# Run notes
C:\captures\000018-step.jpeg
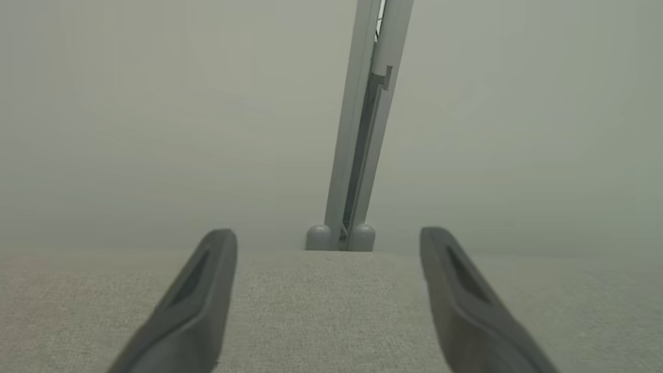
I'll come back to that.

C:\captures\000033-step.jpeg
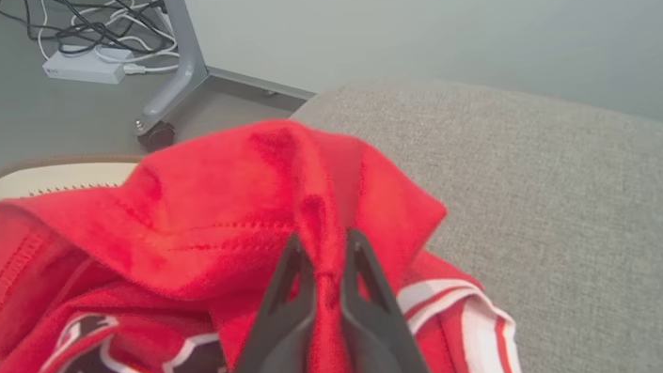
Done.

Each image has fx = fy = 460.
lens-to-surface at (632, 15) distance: 19.7 in.
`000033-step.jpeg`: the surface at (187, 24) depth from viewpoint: 33.2 in.
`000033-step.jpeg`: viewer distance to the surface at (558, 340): 7.9 in.
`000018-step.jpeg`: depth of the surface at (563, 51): 26.4 in.
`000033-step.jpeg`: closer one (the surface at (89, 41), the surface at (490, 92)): The surface at (490, 92).
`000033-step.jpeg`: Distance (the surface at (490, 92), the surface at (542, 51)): 10.9 in.
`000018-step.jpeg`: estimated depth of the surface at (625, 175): 30.5 in.
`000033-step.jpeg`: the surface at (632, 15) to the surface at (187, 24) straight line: 27.0 in.
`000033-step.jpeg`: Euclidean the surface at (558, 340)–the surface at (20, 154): 39.9 in.
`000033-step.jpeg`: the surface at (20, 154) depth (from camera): 35.7 in.
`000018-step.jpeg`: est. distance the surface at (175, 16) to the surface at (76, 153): 9.4 in.
